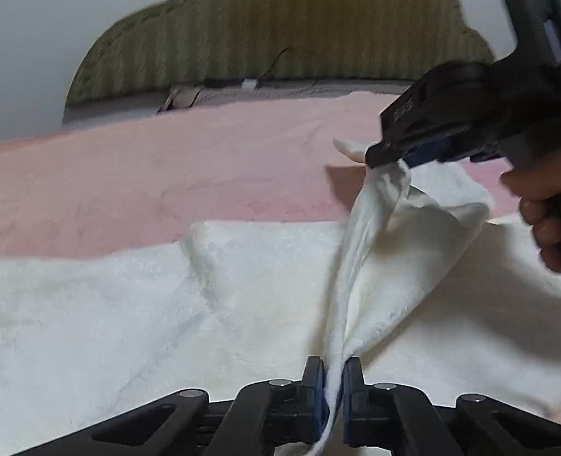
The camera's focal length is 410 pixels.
Which one is less deep in the scene, pixel (470, 43) or pixel (322, 43)? Tell me briefly.
Pixel (322, 43), I think.
Check: pixel (237, 329) nearer than 85 mm to camera? (yes/no)
no
How far is pixel (541, 177) from me, looking through this camera? Tell me briefly.
184 mm.
At what distance from the camera does pixel (22, 218) appear? Tell me briefly.
It's roughly 340 mm from the lens.
Figure out whether pixel (64, 200) or pixel (140, 112) is nearer the camera. Tell me briefly.
Looks like pixel (64, 200).
Compute the norm of the vector from pixel (541, 177) to pixel (22, 218). Tell me briefly.
Straight line: 419 mm.
